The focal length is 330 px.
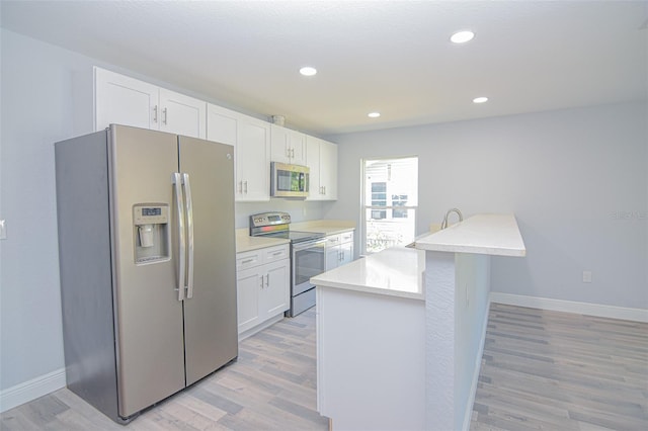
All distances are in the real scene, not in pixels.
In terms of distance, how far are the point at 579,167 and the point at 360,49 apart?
3153 millimetres

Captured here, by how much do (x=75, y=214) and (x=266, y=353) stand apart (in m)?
1.78

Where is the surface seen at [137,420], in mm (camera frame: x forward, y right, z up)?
(1981, -1126, -1236)

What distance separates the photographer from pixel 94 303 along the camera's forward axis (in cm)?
204

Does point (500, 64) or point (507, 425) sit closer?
point (507, 425)

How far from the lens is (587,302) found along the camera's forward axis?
12.4ft

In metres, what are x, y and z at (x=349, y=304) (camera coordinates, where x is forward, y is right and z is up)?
(1.72, 0.14, -0.46)

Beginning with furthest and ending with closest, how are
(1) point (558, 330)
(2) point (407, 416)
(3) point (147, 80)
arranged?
(1) point (558, 330) > (3) point (147, 80) > (2) point (407, 416)

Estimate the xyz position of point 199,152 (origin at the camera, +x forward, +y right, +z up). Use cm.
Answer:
(232, -88, 45)

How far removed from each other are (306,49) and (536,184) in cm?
328

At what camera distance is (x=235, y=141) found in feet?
10.6

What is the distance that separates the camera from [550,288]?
395 centimetres

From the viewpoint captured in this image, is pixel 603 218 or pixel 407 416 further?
pixel 603 218

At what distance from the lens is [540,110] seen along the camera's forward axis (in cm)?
383

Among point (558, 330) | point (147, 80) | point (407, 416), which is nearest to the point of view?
point (407, 416)

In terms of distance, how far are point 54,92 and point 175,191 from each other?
3.76 feet

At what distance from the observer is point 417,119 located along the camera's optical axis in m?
4.24

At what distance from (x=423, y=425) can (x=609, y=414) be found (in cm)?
139

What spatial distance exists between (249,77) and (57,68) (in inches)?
51.9

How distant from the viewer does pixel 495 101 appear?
3439 mm

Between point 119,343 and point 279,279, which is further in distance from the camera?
point 279,279

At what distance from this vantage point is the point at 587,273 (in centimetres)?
378

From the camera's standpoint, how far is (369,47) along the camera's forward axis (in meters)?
2.20
